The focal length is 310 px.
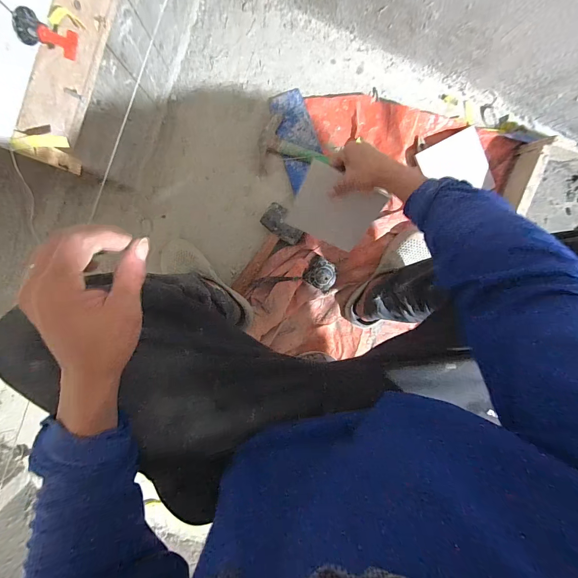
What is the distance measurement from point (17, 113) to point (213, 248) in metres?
0.45

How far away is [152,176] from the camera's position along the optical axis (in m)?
0.73

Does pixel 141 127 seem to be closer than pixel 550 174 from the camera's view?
Yes

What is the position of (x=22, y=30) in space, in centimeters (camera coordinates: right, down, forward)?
(-27.8, -26.8, 30.9)

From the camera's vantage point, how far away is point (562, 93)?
642 millimetres

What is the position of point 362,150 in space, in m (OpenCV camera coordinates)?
(0.109, -0.208, 0.474)

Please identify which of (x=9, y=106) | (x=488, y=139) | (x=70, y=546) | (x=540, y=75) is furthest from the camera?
(x=488, y=139)

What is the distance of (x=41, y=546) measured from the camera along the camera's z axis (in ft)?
0.83

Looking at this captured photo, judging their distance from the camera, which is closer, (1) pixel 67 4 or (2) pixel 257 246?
(1) pixel 67 4

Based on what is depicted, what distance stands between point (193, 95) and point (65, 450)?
727 millimetres

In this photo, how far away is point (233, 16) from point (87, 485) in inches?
35.12

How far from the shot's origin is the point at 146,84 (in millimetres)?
598

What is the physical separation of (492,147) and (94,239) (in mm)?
852

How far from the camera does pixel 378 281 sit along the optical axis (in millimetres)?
668

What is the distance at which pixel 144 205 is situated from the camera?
29.25 inches

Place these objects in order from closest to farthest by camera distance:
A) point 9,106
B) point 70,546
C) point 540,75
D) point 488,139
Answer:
point 70,546 → point 9,106 → point 540,75 → point 488,139

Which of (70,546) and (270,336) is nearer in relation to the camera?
(70,546)

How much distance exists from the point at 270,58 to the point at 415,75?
0.33 m

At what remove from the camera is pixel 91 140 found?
535 mm

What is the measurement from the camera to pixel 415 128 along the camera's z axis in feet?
2.38

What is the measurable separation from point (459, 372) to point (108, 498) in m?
0.39

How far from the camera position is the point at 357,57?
0.71 m

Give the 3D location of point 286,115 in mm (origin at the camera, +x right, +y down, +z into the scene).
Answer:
(-8, -400, 718)
